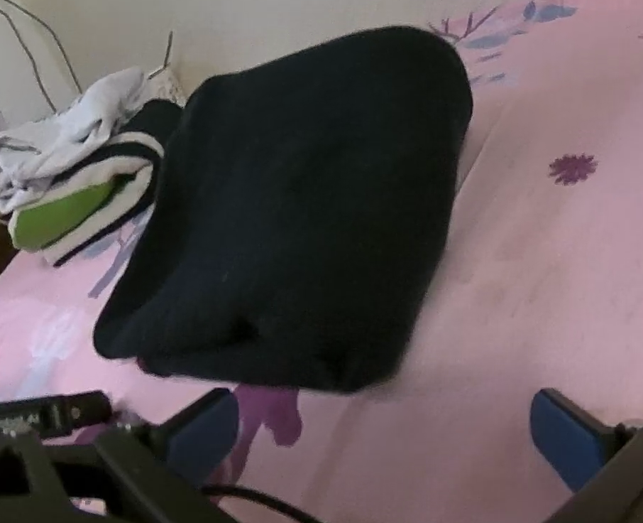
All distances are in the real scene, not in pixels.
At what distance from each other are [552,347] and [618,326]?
2.5 centimetres

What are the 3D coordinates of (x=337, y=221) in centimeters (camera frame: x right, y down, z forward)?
(0.6, -1.6, 20.8)

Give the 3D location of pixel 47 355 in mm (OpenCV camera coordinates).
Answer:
(-215, 70, 366)

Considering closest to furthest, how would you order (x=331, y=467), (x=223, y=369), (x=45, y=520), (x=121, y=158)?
(x=45, y=520) < (x=331, y=467) < (x=223, y=369) < (x=121, y=158)

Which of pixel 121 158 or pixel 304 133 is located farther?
pixel 121 158

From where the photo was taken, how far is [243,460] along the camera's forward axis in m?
0.201

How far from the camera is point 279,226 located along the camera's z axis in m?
0.216

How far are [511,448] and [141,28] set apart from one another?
0.737 meters

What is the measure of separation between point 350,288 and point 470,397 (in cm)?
5.7

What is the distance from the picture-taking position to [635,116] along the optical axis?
241 mm

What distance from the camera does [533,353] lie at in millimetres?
170

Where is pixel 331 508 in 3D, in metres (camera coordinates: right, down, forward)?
(0.001, 0.083, 0.166)

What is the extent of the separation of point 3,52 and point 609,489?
964 mm

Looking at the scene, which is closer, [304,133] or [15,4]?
[304,133]

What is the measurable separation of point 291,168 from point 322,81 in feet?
0.197

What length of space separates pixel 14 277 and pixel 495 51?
577 mm

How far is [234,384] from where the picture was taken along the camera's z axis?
0.238 metres

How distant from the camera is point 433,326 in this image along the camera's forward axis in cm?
20.3

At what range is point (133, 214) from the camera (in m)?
0.485

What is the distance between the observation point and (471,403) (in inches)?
6.63

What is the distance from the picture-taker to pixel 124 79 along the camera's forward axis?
0.529 meters

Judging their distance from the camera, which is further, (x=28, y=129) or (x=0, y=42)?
(x=0, y=42)

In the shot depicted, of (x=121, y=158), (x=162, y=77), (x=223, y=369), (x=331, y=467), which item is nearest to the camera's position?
(x=331, y=467)
